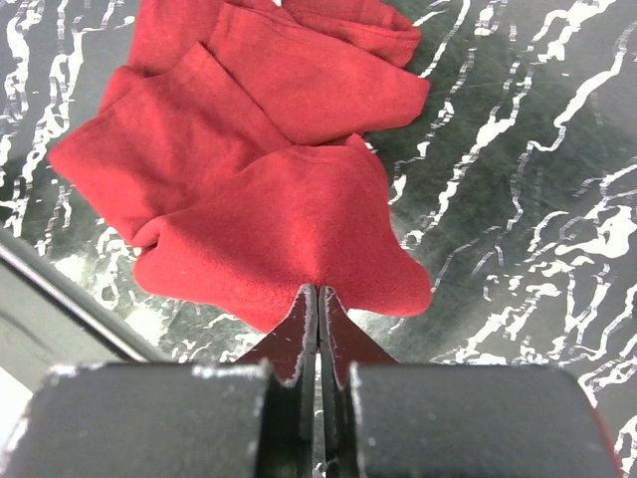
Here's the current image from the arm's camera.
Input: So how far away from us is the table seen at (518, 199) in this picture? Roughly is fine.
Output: 0.31 meters, roughly.
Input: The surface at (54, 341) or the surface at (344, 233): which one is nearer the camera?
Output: Closer: the surface at (344, 233)
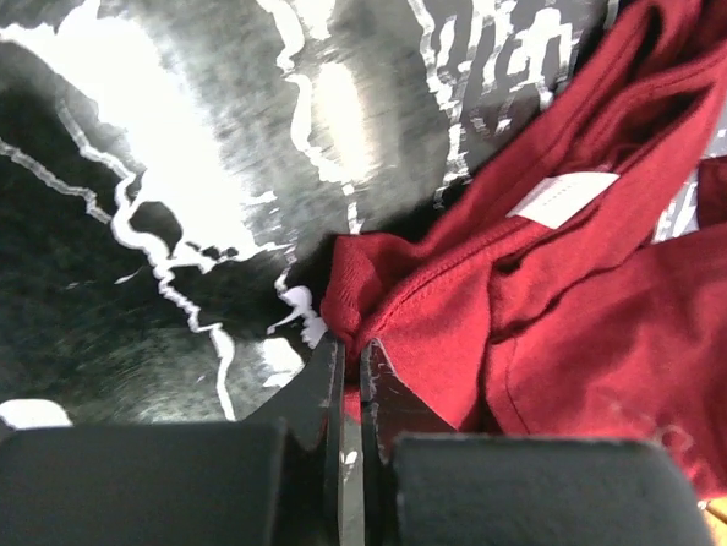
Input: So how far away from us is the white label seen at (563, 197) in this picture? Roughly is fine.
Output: 0.17 meters, roughly.
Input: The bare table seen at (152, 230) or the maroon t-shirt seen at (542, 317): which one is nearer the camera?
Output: Closer: the bare table
